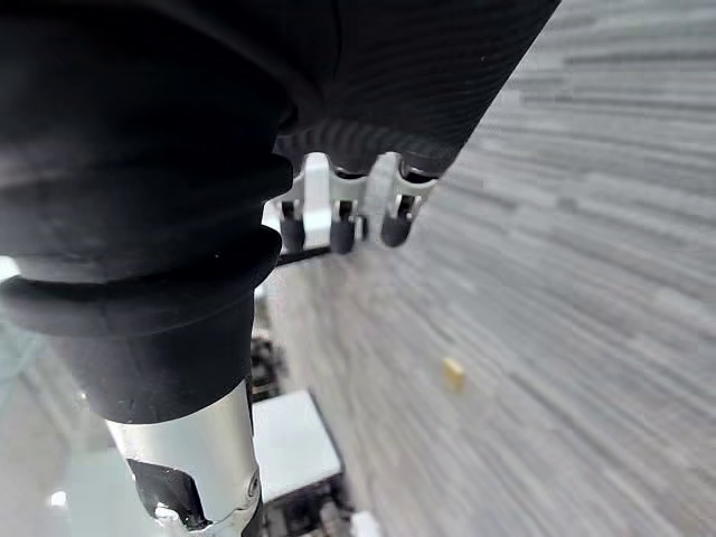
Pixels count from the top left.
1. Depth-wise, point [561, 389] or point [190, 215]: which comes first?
The nearer to the camera, of point [561, 389] and point [190, 215], is point [190, 215].
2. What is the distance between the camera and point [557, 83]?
The distance between the lens and point [557, 83] is 687 mm.
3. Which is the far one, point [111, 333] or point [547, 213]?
Of point [111, 333] and point [547, 213], the more remote from the camera is point [547, 213].
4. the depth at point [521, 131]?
Point [521, 131] has a depth from the camera of 779 mm.
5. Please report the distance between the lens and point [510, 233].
The camera is separated from point [510, 233] by 864 mm.
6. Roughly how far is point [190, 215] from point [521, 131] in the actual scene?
Point [190, 215] and point [521, 131] sit about 902 mm from each other.
